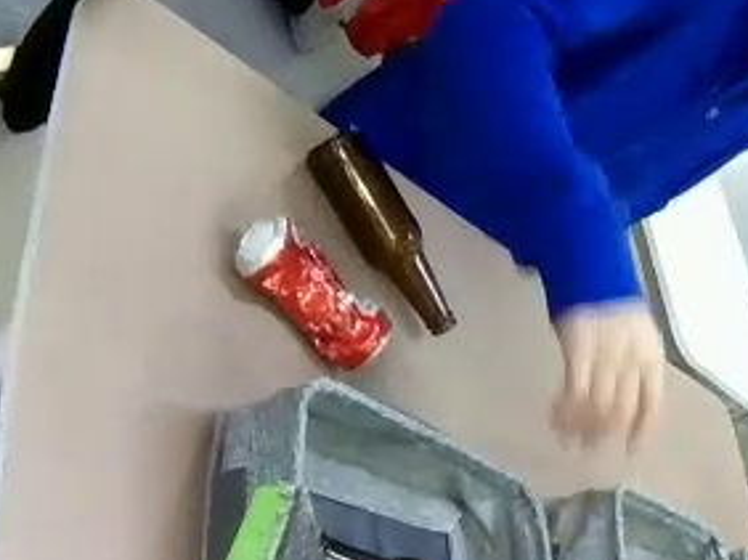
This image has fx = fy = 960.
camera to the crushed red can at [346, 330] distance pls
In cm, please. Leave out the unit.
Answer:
68.3
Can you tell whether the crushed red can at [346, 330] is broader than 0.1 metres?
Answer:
Nope.
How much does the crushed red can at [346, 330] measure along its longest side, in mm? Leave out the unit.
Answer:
127
